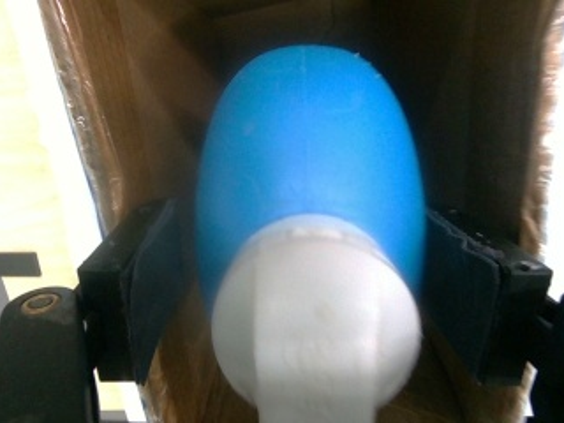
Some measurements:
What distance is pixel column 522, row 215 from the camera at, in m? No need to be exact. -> approximately 0.08m
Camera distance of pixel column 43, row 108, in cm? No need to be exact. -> approximately 25cm
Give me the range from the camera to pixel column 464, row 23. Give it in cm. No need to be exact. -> approximately 10cm
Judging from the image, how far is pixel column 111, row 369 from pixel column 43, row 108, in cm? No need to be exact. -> approximately 25cm
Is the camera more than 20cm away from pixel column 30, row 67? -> yes
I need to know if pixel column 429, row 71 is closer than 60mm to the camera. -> no
